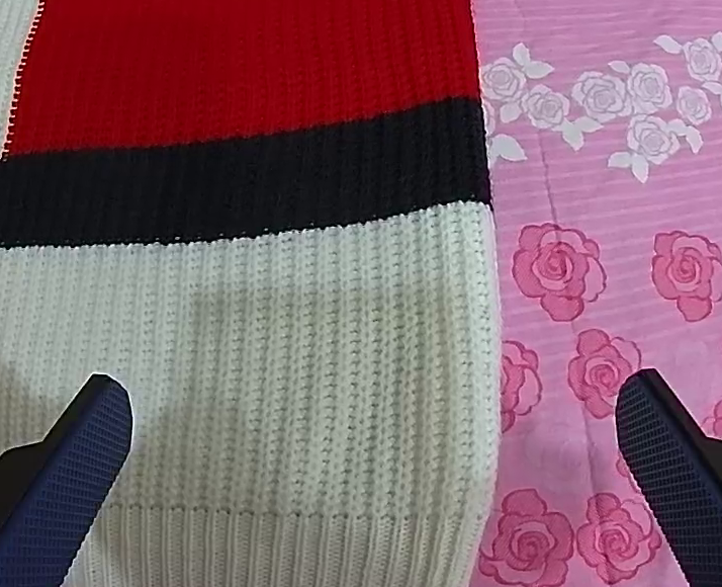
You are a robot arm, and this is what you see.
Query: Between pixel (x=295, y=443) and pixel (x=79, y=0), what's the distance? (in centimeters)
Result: Close to 26.1 centimeters.
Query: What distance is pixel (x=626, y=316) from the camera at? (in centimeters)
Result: I'd estimate 24.2 centimeters.
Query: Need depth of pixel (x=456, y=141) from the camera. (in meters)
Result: Pixel (x=456, y=141) sits about 0.254 meters away.
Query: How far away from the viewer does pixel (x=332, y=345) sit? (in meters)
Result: That's 0.230 meters.
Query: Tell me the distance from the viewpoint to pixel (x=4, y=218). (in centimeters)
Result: Its depth is about 24.8 centimeters.
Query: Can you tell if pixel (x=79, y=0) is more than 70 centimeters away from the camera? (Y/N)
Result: N
